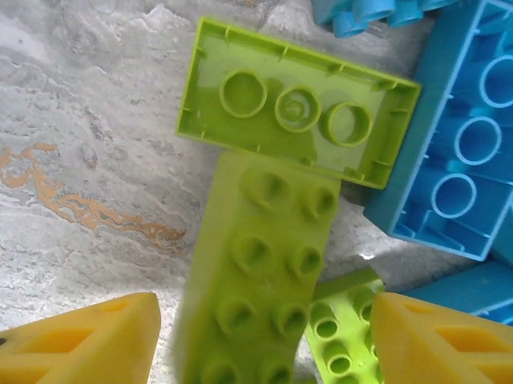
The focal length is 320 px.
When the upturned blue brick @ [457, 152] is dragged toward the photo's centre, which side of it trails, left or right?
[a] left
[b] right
[b]
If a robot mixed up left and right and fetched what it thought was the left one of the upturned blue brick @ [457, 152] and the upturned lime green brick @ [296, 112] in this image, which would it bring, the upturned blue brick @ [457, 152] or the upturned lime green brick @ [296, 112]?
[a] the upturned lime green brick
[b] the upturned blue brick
[b]
